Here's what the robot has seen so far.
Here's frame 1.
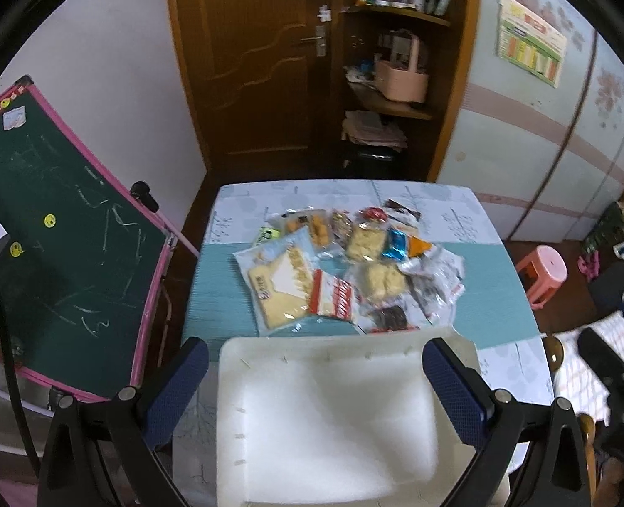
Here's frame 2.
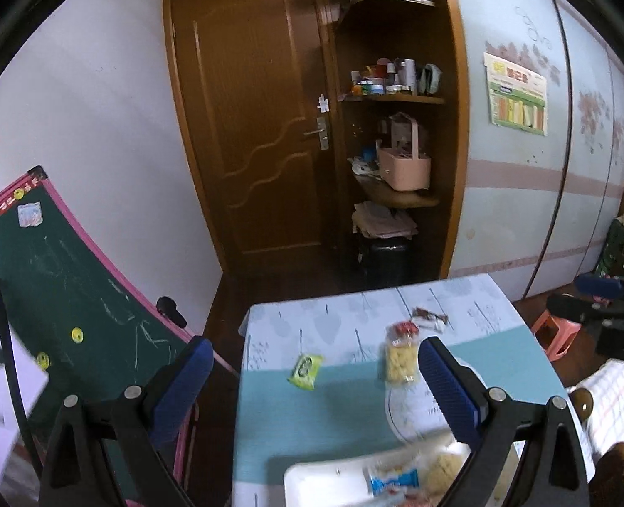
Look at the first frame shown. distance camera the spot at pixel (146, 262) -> ~55.1 cm
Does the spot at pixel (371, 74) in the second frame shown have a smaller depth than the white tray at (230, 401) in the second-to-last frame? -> Nope
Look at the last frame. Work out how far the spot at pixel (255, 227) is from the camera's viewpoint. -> ~158.9 cm
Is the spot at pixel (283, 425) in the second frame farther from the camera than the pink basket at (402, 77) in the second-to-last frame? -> Nope
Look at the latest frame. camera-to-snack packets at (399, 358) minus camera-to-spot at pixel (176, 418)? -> ~34.3 cm
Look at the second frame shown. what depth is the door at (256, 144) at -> ~130.6 cm
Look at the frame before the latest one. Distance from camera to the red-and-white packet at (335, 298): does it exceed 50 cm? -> Nope
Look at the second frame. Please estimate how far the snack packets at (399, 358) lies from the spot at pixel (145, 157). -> ~116.7 cm
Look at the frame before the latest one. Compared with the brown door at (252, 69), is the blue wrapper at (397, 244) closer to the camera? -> Yep
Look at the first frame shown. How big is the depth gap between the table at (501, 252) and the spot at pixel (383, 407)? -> ~16.3 cm
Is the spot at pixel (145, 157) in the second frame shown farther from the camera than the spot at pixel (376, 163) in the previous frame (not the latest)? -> Nope
